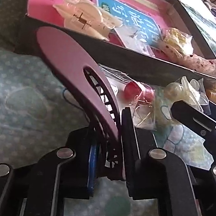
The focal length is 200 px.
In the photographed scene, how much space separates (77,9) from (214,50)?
37.6 cm

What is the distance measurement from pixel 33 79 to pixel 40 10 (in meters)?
0.09

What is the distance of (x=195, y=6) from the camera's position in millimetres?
646

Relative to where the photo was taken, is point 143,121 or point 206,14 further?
point 206,14

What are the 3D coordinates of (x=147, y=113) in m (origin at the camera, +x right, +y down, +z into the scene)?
(0.037, 0.005, 0.191)

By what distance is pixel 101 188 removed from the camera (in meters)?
0.14

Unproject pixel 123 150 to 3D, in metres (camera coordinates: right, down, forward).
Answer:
(0.007, 0.019, 0.088)

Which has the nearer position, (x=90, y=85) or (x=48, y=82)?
(x=90, y=85)

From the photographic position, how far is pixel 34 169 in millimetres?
71

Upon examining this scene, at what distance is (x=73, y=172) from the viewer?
7.6 cm

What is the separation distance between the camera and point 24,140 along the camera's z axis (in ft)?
0.40

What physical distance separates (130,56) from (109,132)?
0.10m

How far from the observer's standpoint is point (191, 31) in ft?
1.15

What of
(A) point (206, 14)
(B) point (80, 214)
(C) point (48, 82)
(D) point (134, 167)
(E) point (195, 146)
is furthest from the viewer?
(A) point (206, 14)

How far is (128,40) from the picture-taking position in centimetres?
22.6

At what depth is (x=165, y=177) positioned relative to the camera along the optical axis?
0.225 feet

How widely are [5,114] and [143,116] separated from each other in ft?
0.38
